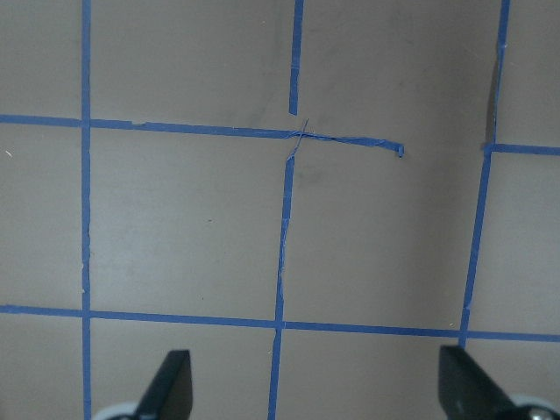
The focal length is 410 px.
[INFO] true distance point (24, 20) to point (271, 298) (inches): 17
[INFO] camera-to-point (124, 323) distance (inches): 20
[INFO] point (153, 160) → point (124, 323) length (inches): 8
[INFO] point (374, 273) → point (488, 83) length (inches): 10
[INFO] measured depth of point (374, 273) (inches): 20
